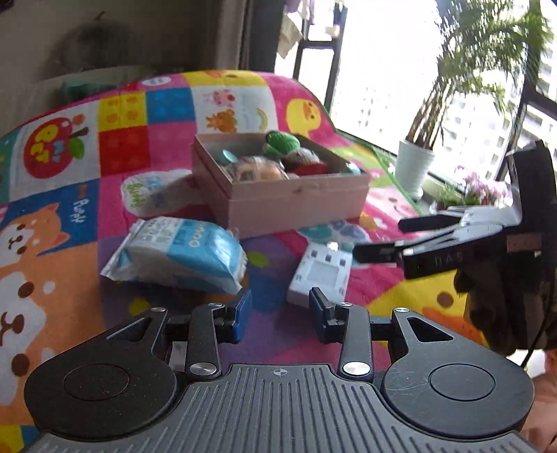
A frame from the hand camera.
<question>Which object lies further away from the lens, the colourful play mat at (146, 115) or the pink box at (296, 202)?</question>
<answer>colourful play mat</answer>
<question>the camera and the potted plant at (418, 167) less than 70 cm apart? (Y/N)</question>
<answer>N</answer>
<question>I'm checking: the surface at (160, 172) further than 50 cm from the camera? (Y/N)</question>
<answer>N</answer>
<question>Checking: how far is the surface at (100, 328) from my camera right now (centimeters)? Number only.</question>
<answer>15.9</answer>
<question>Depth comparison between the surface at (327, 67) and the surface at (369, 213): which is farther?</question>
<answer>surface at (327, 67)</answer>
